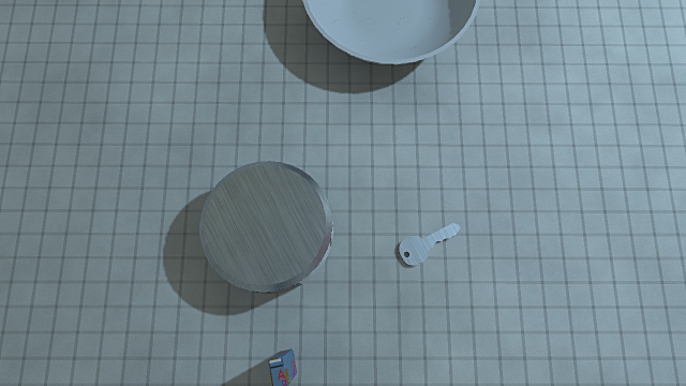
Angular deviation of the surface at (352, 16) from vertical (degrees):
90
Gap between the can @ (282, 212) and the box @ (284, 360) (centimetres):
4
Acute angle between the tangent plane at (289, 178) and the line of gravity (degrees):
90
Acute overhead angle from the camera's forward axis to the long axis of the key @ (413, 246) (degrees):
61
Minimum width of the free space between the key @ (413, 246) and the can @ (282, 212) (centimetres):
5
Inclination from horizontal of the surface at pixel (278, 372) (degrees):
0
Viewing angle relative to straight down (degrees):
14
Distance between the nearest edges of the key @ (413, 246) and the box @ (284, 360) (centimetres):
9
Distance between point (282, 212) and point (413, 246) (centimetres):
9
